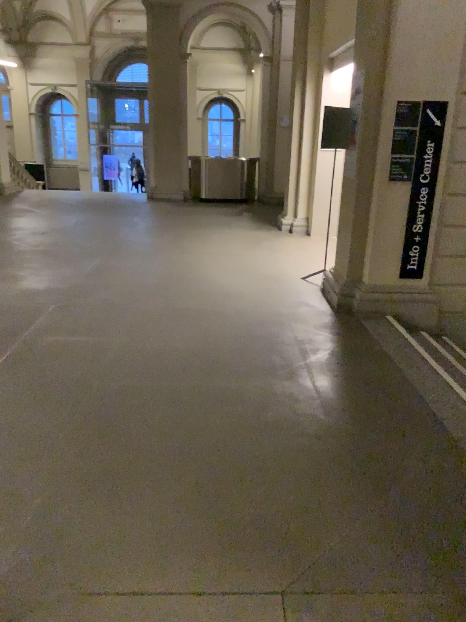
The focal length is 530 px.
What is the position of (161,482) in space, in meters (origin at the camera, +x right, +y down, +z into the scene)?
(-0.33, 0.79, 2.44)

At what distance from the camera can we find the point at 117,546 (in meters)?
2.06

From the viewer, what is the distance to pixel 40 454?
2.61 m

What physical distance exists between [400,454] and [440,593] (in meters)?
0.86

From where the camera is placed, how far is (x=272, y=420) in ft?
9.81

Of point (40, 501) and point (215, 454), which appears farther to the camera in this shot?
point (215, 454)

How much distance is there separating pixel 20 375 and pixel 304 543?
2.17 meters

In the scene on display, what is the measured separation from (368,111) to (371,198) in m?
0.73

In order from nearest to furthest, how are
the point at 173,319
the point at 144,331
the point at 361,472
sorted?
1. the point at 361,472
2. the point at 144,331
3. the point at 173,319

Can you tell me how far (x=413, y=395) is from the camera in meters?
3.32

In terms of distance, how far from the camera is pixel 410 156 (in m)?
4.43

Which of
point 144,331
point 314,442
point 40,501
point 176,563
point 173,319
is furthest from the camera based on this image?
point 173,319

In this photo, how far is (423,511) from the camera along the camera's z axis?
2.29 meters

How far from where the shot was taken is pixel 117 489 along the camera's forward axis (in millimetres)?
2379

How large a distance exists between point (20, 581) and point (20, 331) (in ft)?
8.41

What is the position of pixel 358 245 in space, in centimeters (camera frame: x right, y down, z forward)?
(116, -60, 483)

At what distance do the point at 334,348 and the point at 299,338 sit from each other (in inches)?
12.0

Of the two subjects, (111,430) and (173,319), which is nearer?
(111,430)

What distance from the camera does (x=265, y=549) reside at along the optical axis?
6.79ft

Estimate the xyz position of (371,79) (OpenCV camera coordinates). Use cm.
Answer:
(116, -194, 440)

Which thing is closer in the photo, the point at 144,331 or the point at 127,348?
the point at 127,348

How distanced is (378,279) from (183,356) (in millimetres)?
2048

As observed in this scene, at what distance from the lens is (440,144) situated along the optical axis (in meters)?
4.41
